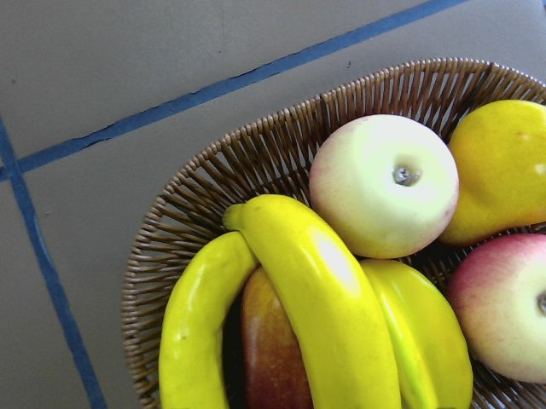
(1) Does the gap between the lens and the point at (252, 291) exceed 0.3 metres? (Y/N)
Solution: N
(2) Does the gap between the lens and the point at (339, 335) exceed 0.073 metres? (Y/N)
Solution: Y
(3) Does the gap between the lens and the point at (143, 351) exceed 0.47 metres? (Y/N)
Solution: N
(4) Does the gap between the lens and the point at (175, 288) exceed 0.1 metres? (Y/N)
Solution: Y
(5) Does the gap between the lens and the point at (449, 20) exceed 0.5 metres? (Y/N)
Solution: N
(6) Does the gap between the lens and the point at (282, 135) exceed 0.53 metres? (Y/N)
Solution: N
